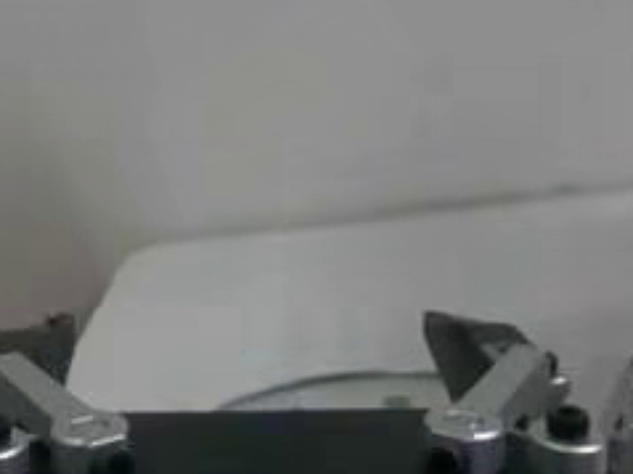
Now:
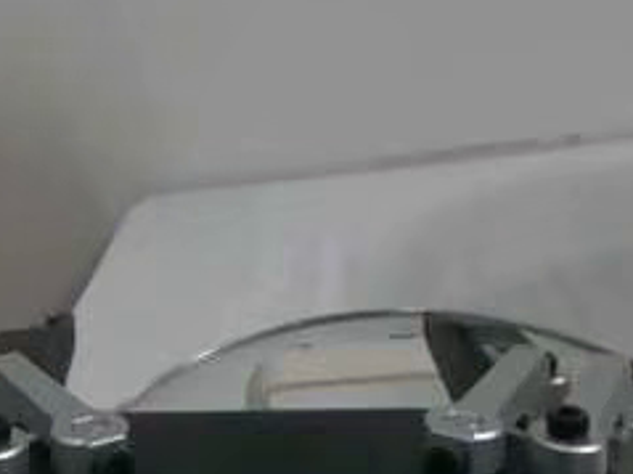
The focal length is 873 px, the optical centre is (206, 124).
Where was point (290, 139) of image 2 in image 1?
[283, 188]
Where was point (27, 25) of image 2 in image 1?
[21, 75]
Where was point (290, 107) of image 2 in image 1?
[283, 157]
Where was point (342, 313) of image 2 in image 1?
[337, 372]
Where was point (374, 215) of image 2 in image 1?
[368, 268]
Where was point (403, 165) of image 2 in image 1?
[397, 215]
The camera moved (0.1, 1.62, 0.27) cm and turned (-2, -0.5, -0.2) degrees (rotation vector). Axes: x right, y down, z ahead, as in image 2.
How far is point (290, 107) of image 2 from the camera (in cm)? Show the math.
Match in image 1: (283, 157)
Lens distortion: small
With the camera's turn undone = (283, 157) rotated by (2, 0.5, 0.2) degrees = (291, 127)
Shift in y = 127 − 107 = 20 px
Pixels from centre = 127 − 124 = 3 px
Depth = (focal length × move down − pixels from centre × move ahead) / shift = (873 × 1.62 − 3 × 0.27) / 20 = (1414.26 − 0.81) / 20 = 1413.45 / 20 = 70.7 cm
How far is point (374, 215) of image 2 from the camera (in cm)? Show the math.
Match in image 1: (368, 268)
Lens distortion: small
With the camera's turn undone = (368, 268) rotated by (2, 0.5, 0.2) degrees = (375, 238)
Shift in y = 238 − 215 = 23 px
Pixels from centre = 238 − 124 = 114 px
Depth = (focal length × move down − pixels from centre × move ahead) / shift = (873 × 1.62 − 114 × 0.27) / 23 = (1414.26 − 30.78) / 23 = 1383.48 / 23 = 60.2 cm
